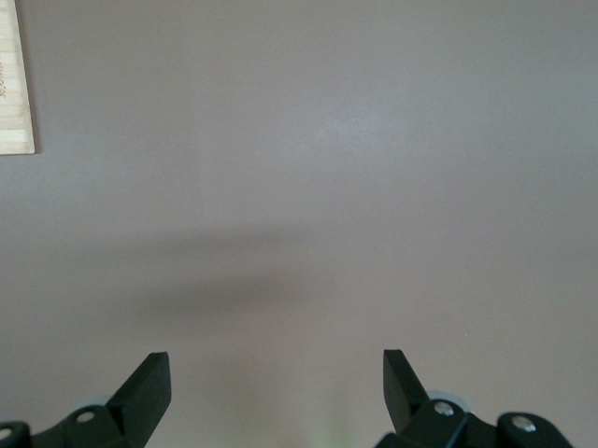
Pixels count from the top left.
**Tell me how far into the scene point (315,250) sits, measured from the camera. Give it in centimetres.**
The depth is 60.7 centimetres.

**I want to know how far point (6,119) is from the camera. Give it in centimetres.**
Estimated at 55.8 centimetres.

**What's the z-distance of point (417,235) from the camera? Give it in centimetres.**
Depth: 60.5 centimetres.

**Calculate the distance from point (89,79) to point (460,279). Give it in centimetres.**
Best guess: 68.9 centimetres.

